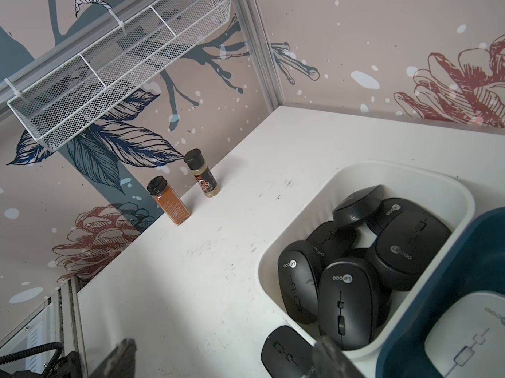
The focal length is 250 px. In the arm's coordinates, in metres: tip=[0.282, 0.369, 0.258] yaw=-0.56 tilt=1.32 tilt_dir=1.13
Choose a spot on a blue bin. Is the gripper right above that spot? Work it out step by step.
Blue bin: at (502, 241)
Where the gripper would land: below the image
Offset right in the image ≈ 0.225 m
Offset up in the image ≈ 0.138 m
Image right, in the arm's axes = (cos(yaw), sin(yaw)) = (cos(-0.56), sin(-0.56)) = (0.847, -0.531)
Image up, in the arm's axes = (-sin(yaw), cos(yaw)) = (0.531, 0.847)
Move = offset right × image right + offset up × image up = 0.225 × (0.847, -0.531) + 0.138 × (0.531, 0.847) = (0.264, -0.003) m
Target = tip + move = (0.282, 0.369) + (0.264, -0.003) = (0.546, 0.366) m
Length of the move = √(0.264² + (-0.003)²) = 0.264 m
Lined up (within 0.02 m)? 0.264 ≥ 0.02, so no
